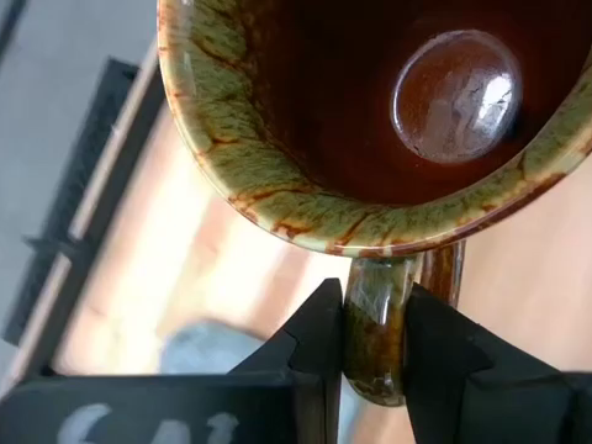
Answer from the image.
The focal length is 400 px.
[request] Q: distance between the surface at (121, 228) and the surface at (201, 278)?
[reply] 0.114 m
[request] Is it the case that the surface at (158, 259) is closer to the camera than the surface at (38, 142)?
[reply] yes
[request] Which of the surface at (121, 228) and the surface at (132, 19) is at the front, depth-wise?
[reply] the surface at (121, 228)
